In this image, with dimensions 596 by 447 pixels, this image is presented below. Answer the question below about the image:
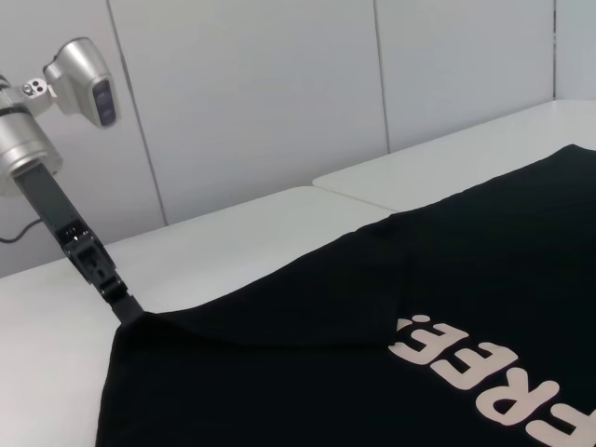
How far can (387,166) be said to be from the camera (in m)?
0.884

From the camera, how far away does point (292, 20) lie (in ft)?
2.740

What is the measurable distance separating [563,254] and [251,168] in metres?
0.490

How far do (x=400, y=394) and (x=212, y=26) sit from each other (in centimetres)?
60.4

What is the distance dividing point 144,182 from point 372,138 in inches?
15.02

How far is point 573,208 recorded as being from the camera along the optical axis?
0.608 meters

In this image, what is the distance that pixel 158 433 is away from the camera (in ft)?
1.186

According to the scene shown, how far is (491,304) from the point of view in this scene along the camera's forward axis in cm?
45.1

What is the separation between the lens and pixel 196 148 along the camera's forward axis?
0.825 metres

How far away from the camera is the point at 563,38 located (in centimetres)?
105.2

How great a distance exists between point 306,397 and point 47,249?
1.743 ft

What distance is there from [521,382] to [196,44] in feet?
2.043

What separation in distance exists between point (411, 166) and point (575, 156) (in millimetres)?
224

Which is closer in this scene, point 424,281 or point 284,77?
point 424,281

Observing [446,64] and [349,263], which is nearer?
[349,263]

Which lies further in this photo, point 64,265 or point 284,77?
point 284,77

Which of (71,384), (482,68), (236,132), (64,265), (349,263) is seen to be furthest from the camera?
(482,68)

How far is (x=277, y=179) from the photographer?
89.4 cm

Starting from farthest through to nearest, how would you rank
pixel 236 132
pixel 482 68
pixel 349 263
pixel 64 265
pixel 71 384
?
1. pixel 482 68
2. pixel 236 132
3. pixel 64 265
4. pixel 349 263
5. pixel 71 384

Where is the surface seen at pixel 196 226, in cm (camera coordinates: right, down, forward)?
(-14.3, 0.2, 75.4)

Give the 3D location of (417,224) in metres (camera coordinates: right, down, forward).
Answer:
(0.127, 0.000, 0.629)

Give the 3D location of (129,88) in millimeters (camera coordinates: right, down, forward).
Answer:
(-234, -184, 766)

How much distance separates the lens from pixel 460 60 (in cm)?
98.6
